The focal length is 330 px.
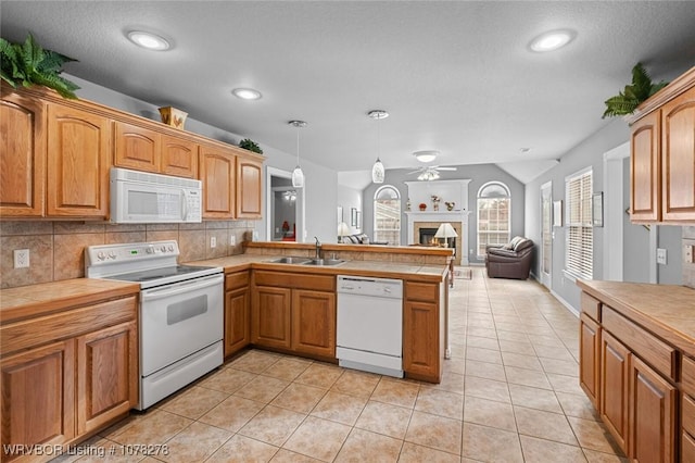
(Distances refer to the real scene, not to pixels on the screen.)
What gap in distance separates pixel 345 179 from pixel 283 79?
24.1ft

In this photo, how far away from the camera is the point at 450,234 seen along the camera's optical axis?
719 centimetres

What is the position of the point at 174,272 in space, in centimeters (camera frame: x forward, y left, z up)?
(274, 144, -34)

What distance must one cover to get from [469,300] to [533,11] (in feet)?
15.0

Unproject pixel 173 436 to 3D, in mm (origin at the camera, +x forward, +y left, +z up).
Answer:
(2016, 1063, -1248)

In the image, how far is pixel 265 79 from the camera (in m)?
2.51

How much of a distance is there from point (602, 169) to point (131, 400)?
16.3 feet

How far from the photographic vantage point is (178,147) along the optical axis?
2.91 meters

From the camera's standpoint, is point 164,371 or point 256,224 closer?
point 164,371

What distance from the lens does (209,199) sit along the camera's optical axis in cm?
323

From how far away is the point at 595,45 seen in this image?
1.97 meters

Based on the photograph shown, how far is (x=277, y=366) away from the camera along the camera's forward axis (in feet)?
9.75

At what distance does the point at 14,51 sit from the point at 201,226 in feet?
6.55

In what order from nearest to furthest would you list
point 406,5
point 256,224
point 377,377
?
1. point 406,5
2. point 377,377
3. point 256,224

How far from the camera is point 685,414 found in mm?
1281

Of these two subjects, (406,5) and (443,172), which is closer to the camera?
(406,5)

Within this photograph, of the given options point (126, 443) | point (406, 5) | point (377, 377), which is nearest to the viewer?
point (406, 5)

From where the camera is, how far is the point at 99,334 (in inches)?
78.3

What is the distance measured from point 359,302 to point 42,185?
90.6 inches

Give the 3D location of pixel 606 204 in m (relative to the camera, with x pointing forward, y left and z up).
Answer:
(3.71, -2.91, 0.30)

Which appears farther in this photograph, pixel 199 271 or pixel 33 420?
pixel 199 271

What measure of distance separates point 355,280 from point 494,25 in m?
2.00

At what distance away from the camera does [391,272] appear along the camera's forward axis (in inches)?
107
